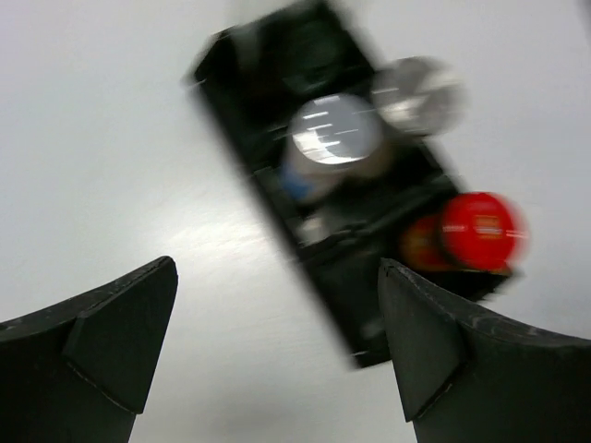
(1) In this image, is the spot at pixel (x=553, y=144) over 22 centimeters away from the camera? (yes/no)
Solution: yes
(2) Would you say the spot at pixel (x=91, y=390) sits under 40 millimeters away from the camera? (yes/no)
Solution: no
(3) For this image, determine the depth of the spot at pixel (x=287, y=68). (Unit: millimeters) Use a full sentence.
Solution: From where the picture was taken, the spot at pixel (x=287, y=68) is about 391 millimeters away.
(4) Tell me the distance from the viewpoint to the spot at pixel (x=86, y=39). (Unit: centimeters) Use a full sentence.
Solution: The camera is separated from the spot at pixel (x=86, y=39) by 42.8 centimeters.
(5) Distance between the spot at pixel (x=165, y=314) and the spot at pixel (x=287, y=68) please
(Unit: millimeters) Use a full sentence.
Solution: Between the spot at pixel (x=165, y=314) and the spot at pixel (x=287, y=68), the distance is 328 millimeters.
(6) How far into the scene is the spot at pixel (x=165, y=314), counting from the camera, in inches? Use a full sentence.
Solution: The spot at pixel (x=165, y=314) appears at a camera distance of 5.4 inches.
